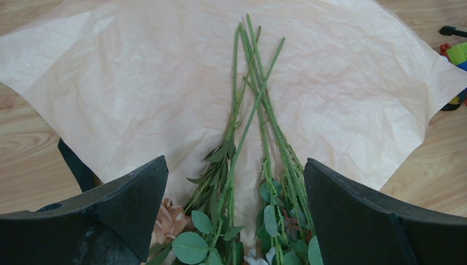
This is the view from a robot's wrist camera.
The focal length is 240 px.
### In which lateral direction, left or right, does the paper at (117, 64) sit relative to the gripper?
Left

### How much approach distance remains between the fingertips and the paper? A rough figure will do.
About 204 millimeters

